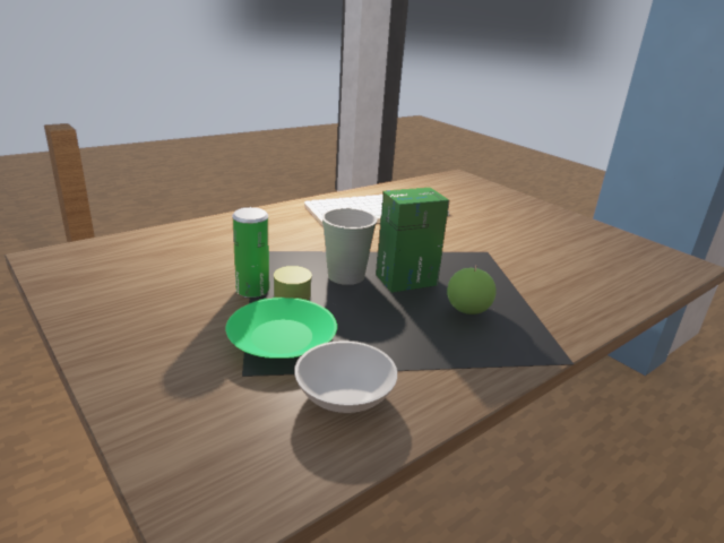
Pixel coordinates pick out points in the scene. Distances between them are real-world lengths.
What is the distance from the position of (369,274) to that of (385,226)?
0.346 ft

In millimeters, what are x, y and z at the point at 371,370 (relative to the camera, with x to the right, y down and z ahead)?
(12, 126, 699)

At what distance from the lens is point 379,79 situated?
275.2 centimetres

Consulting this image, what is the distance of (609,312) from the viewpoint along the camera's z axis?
897 millimetres

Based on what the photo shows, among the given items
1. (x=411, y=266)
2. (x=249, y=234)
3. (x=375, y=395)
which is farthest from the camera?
(x=411, y=266)

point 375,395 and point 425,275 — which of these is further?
point 425,275

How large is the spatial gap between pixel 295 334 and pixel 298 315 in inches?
1.70

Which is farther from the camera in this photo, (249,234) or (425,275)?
(425,275)

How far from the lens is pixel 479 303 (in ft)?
2.711

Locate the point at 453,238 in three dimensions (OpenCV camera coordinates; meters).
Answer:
(0.189, -0.069, 1.133)

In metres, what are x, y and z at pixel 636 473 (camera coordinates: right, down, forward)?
(0.907, 0.668, 1.788)

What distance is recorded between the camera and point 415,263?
900mm

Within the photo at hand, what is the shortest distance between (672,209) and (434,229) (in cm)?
155.1

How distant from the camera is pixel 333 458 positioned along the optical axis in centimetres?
58.4

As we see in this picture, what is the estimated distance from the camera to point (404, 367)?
731 mm

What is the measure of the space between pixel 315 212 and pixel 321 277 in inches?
10.82

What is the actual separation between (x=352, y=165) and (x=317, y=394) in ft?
7.596

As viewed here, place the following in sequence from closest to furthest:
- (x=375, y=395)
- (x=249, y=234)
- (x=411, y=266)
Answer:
(x=375, y=395), (x=249, y=234), (x=411, y=266)

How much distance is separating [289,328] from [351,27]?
2.212 meters

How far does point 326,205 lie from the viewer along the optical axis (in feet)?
3.960

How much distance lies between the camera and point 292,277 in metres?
0.854

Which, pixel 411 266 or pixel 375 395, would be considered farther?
pixel 411 266

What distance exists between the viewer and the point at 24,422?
1839 millimetres
